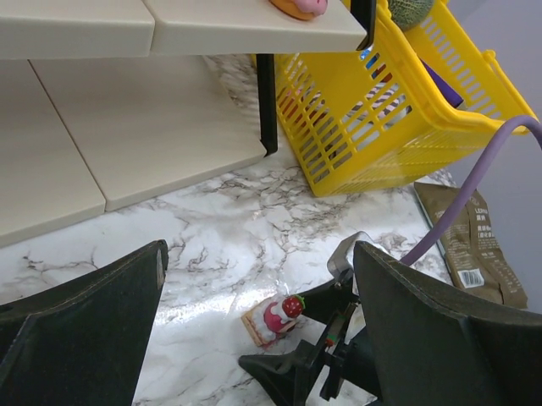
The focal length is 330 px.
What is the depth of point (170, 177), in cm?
37.9
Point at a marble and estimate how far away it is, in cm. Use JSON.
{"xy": [249, 236], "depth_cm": 42.9}
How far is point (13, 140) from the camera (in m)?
0.310
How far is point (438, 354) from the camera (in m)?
0.073
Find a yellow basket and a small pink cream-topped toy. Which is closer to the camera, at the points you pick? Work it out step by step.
Yellow basket: at (364, 133), depth ≈ 41.8 cm
Small pink cream-topped toy: at (273, 317), depth ≈ 34.3 cm
Compare the depths: 34.3 < 41.8
Closer: small pink cream-topped toy
